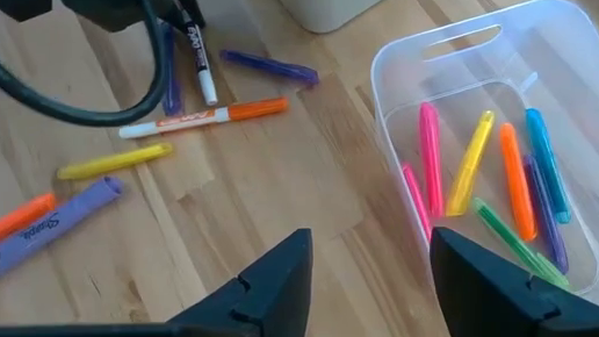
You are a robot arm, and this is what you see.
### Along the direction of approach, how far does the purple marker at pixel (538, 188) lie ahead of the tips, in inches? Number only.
6.3

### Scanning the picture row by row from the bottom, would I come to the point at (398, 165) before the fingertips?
no

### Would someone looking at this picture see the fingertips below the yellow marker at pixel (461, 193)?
yes

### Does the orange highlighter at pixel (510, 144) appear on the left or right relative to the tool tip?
right

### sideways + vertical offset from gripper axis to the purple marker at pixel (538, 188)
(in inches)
right by 5.3, down by 1.9

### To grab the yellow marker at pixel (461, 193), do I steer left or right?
right

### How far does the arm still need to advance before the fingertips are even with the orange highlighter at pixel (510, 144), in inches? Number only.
7.0

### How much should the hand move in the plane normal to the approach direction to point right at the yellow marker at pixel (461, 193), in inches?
right by 3.1, down by 2.0

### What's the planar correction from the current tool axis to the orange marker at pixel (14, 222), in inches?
left by 10.1, down by 2.9

